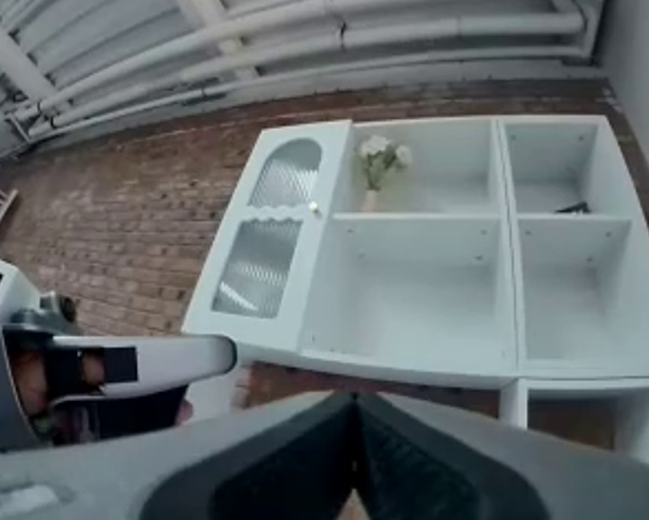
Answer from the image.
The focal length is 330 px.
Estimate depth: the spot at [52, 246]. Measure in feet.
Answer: 5.9 feet
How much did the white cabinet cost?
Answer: I can't tell its price from the photo.
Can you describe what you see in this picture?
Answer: A white cabinet with open shelves and a ribbed-glass door stands against a brick wall under white pipes, with white flowers in a vase on one shelf, gripper jaws at the bottom and a hand in a gripper-like device at the left.
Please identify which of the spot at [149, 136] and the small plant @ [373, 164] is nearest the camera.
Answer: The small plant @ [373, 164]
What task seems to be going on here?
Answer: Possibly opening or closing a cabinet door, or handling items on its shelves.
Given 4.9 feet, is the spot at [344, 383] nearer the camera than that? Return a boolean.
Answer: True
